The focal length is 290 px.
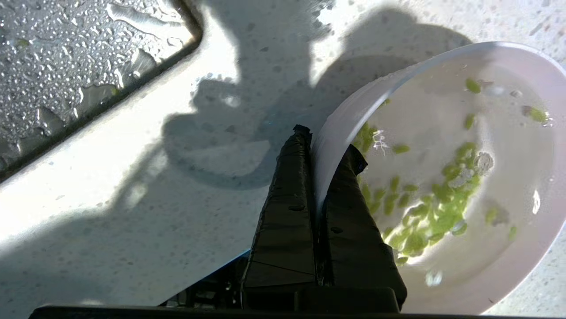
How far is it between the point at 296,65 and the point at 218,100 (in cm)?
4.6

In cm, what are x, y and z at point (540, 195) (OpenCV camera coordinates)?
(14.3, 1.7, 16.0)

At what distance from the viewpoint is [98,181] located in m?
0.154

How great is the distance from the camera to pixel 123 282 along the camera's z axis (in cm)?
17.9

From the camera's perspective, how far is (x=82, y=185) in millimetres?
153

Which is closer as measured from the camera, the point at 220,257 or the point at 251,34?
the point at 251,34

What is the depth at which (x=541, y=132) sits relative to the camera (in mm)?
154

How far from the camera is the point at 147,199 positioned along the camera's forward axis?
164 mm

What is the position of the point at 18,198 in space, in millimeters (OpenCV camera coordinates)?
(-140, 17, 148)

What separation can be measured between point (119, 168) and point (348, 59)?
141 mm

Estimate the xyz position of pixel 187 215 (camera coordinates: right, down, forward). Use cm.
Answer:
(-5.9, 3.1, 17.3)

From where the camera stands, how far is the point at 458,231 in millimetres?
175

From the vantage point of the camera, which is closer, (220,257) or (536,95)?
(536,95)

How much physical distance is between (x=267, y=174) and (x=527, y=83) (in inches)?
5.57

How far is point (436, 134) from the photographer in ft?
0.531

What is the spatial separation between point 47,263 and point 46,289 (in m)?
0.019

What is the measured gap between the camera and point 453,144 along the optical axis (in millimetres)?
165

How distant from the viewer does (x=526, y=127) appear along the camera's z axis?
0.507 ft

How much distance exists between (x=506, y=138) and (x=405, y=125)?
5.8 cm

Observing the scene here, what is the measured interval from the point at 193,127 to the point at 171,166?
26mm
